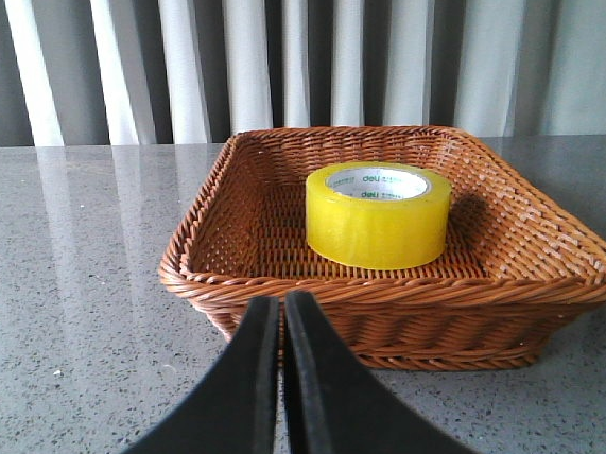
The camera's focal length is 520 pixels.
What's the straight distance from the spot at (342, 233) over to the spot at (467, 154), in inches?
Roughly 7.2 inches.
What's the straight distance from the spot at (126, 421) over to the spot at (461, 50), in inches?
Roughly 26.5 inches.
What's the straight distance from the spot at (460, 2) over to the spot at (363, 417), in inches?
Roughly 30.1 inches.
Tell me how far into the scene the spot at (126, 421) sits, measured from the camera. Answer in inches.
10.7 inches or so.
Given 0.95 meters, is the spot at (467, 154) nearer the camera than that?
yes
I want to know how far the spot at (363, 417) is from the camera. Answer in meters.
About 0.069 meters.
